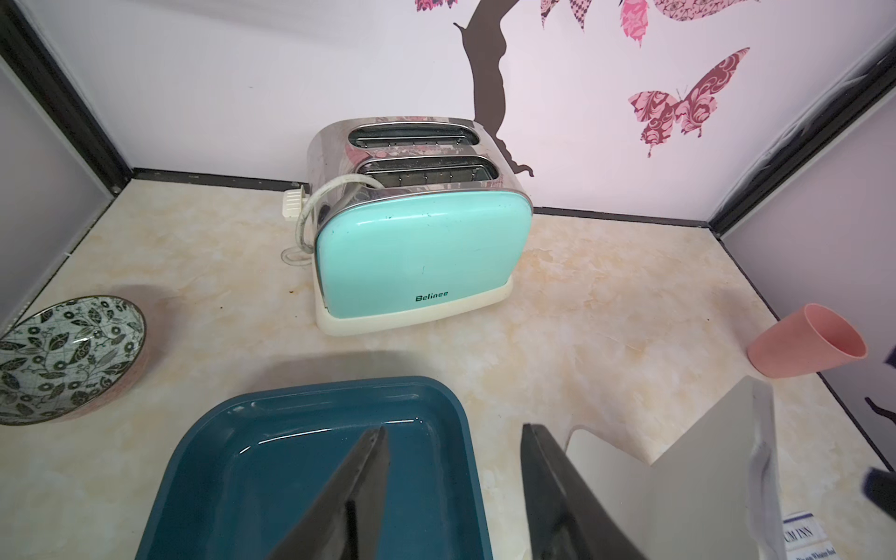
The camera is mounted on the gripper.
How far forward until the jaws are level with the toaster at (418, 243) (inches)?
9.2 inches from the fingertips.
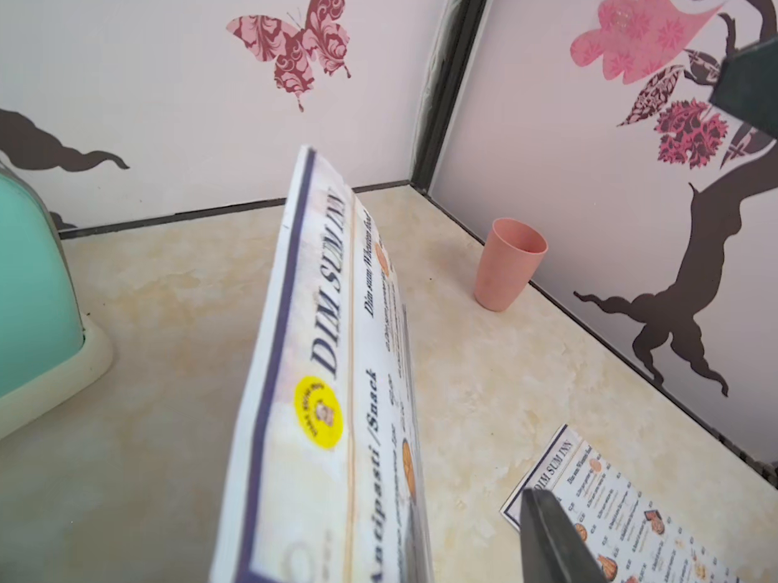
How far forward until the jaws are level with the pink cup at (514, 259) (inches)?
16.2 inches from the fingertips.
